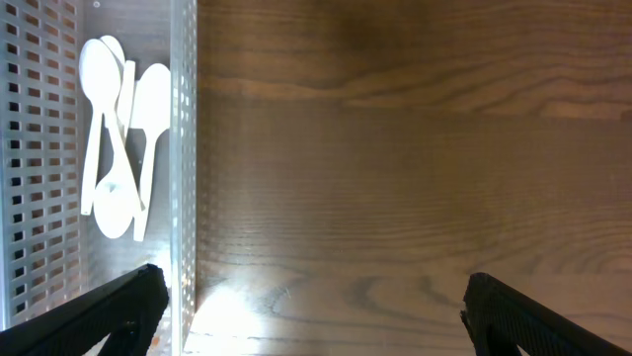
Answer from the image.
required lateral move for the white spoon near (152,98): left
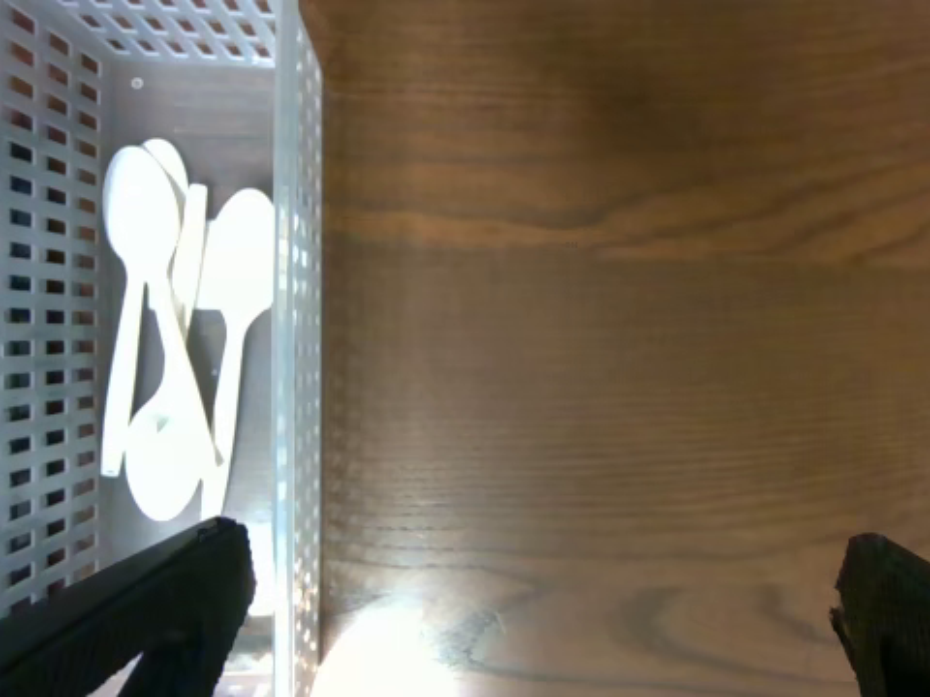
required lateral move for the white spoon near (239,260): left
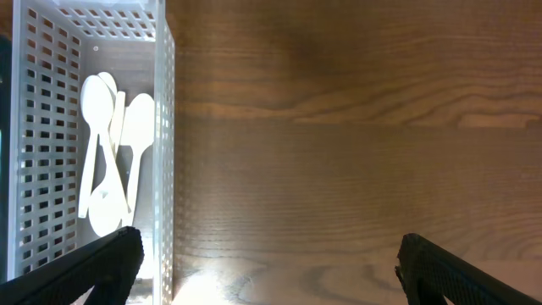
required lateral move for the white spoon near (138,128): left
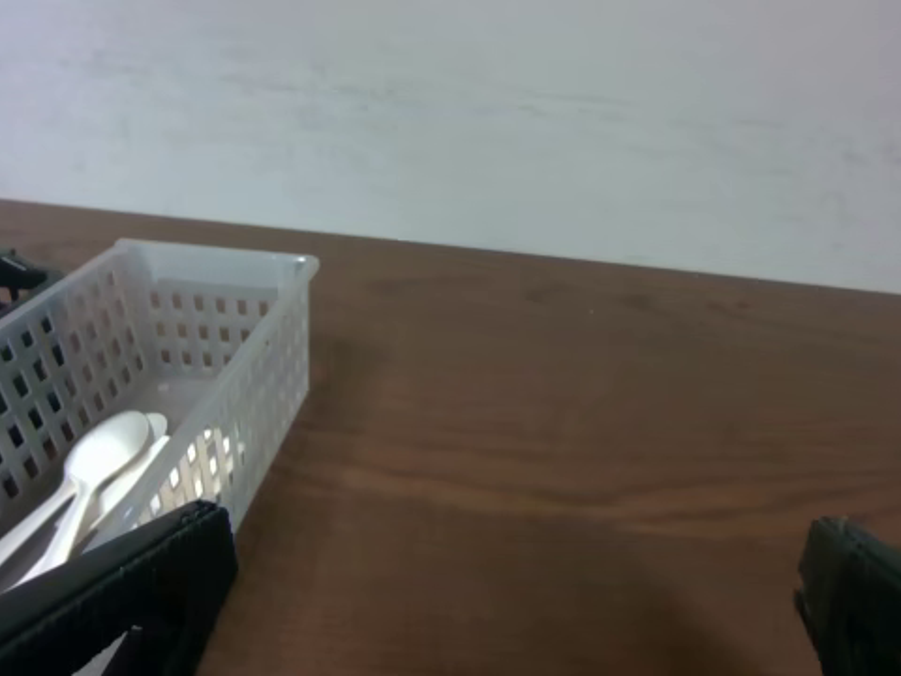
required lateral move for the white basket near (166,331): left
